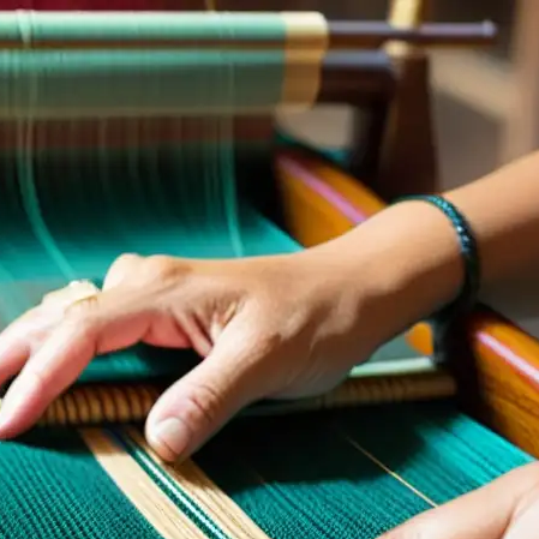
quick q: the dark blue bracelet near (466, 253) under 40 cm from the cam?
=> no
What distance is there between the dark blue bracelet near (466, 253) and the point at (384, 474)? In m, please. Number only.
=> 0.118
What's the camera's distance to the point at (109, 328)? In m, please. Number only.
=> 0.802
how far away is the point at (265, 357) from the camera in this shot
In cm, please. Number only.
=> 79.7
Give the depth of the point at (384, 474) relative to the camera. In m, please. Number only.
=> 0.800
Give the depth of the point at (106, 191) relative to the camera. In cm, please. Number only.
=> 101.1
